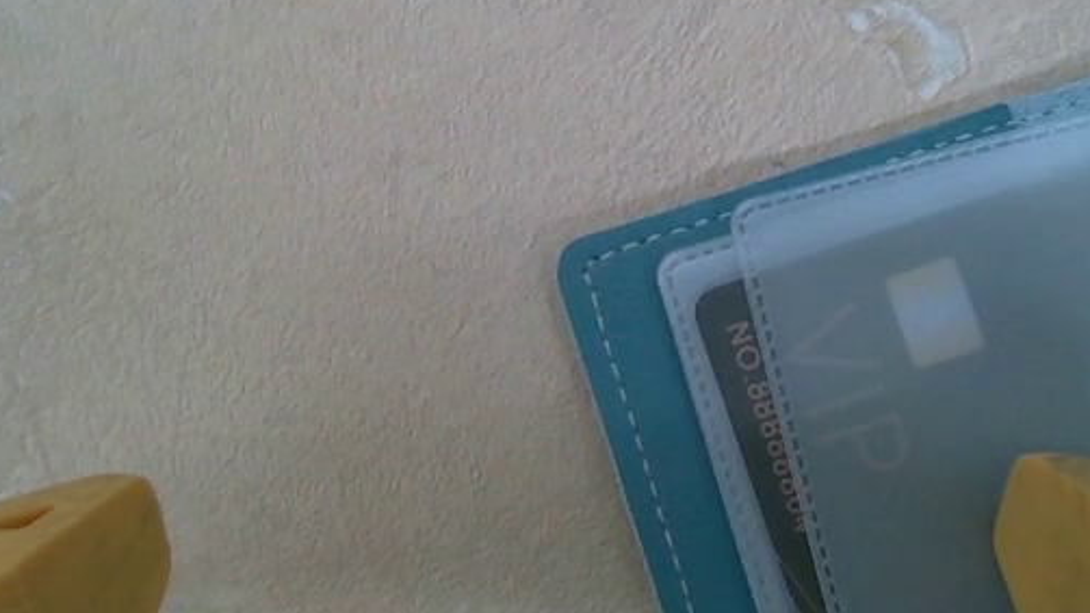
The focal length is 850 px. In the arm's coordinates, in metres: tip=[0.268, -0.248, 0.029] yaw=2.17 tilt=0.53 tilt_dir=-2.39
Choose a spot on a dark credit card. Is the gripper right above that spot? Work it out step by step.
Dark credit card: pixel (744, 377)
Where the gripper would land: (582, 469)
Error right in the image ≈ 0.020 m
Error up in the image ≈ 0.013 m
Image right, in the arm's axes = (cos(yaw), sin(yaw)) = (cos(2.17), sin(2.17)) = (-0.564, 0.826)
Image up, in the arm's axes = (-sin(yaw), cos(yaw)) = (-0.826, -0.564)
Move = error right * image right + error up * image up = 0.020 * (-0.564, 0.826) + 0.013 * (-0.826, -0.564) = (-0.022, 0.009) m
Goal = tip + move = (0.268, -0.248) + (-0.022, 0.009) = (0.246, -0.239) m
Distance to move = sqrt((-0.022)^2 + 0.009^2) = 0.024 m
Lined up (within 0.02 m)? 0.024 >= 0.02, so no
